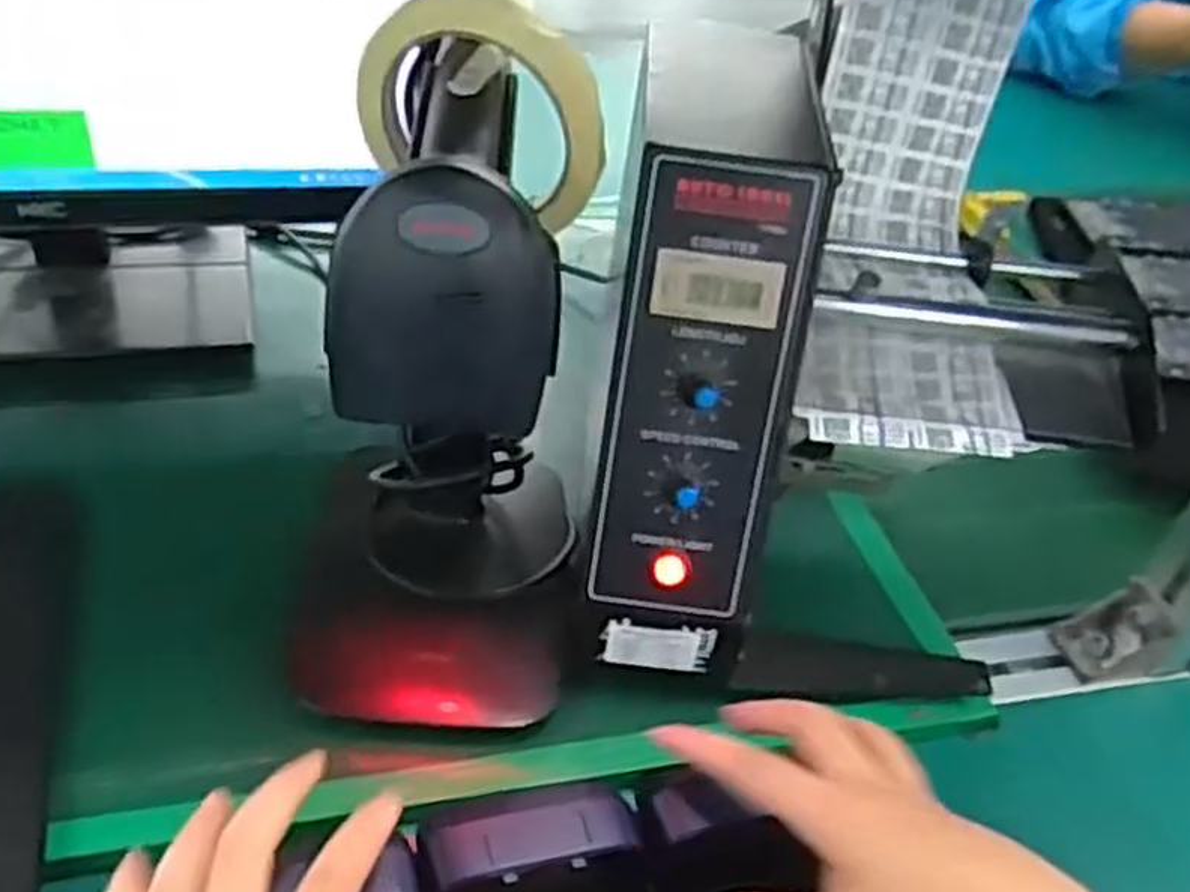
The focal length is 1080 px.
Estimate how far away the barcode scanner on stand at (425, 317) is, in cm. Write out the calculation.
Edge pixels: (492, 0), (420, 727)
True size ≈ 29.2 cm
Size in the image = √((492 - 420)² + (727 - 0)²) = 731 px
Distance = focal length × true size / size in the image = 1080 × 29.2 / 731 = 43.1 cm
